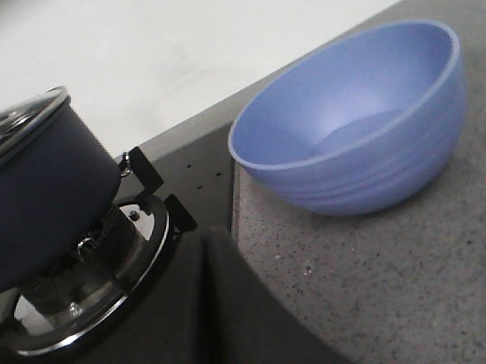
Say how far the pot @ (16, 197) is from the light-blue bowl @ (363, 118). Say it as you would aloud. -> Twenty-six centimetres
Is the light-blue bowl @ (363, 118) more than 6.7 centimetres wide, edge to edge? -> Yes
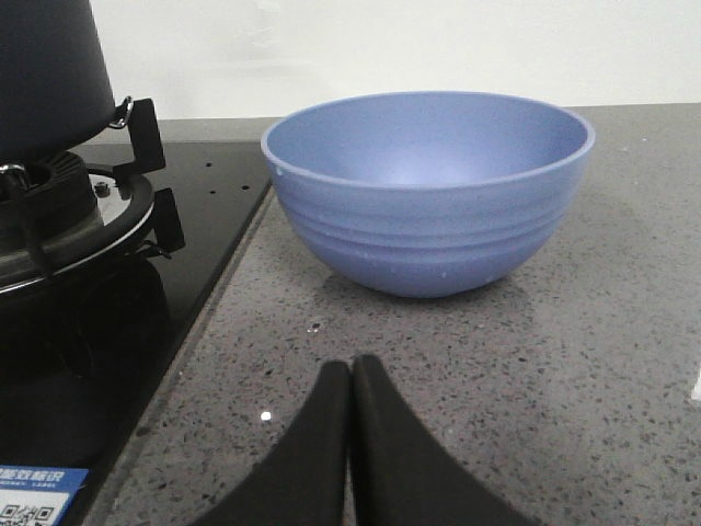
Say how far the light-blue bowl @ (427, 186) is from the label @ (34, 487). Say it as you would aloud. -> Sixteen centimetres
